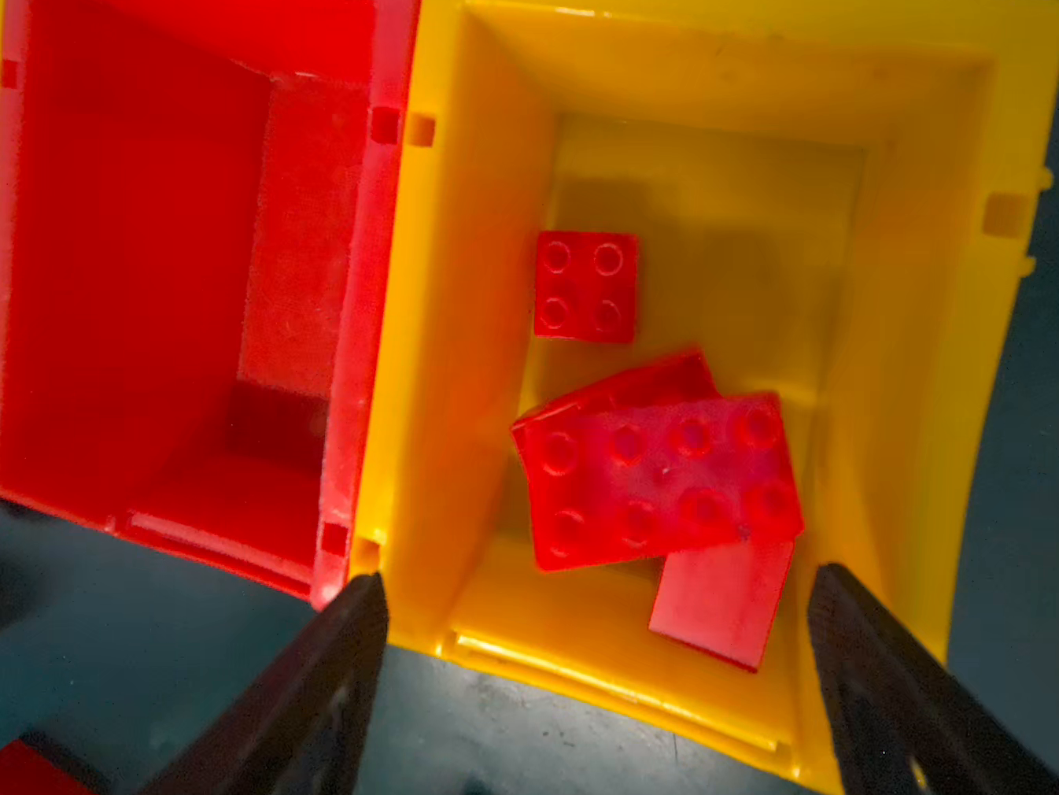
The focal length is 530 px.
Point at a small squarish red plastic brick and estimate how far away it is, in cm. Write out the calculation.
Position in the image: (585, 264)
Edge pixels: (535, 285), (636, 289)
Apparent size = √((636 - 535)² + (289 - 285)²) = 101 px
Actual size ≈ 3.1 cm
Depth = focal length · actual size / apparent size = 530 · 3.1 / 101 = 16.3 cm
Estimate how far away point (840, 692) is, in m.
0.086
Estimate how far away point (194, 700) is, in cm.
23.7
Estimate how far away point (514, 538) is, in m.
0.184
